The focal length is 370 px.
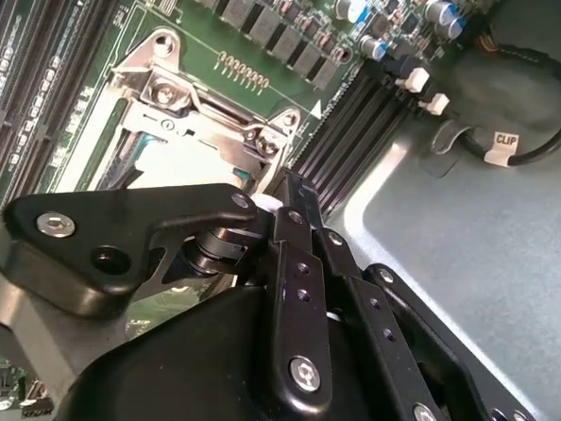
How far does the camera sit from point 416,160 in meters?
0.18

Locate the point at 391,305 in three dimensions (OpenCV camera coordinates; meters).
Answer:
(0.032, 0.027, 0.107)

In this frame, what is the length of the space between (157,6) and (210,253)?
0.07 meters

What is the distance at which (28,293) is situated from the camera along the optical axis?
0.212 ft

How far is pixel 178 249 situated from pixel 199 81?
6.2cm

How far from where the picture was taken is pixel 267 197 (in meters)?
0.13

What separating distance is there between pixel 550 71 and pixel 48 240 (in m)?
0.17

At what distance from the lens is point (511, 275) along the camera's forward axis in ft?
0.47

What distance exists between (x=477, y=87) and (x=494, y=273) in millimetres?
82

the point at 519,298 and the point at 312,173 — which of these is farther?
the point at 312,173

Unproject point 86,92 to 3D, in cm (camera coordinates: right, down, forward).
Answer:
(-5.9, -3.6, 11.2)

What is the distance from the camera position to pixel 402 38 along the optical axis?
0.496 feet

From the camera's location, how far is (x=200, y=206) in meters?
0.10

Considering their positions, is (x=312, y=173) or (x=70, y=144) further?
(x=312, y=173)

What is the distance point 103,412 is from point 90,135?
0.313 ft

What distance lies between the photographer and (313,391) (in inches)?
2.40

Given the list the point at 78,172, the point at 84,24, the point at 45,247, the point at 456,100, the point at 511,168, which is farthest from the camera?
the point at 456,100

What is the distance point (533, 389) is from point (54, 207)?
0.16 m

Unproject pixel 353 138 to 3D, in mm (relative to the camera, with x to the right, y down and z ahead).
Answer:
(33, -33, 169)

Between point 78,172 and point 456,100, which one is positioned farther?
point 456,100

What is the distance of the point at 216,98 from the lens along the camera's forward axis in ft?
0.42

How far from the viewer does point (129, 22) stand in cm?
10.6

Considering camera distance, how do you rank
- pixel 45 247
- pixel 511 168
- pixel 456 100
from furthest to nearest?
pixel 456 100 > pixel 511 168 > pixel 45 247
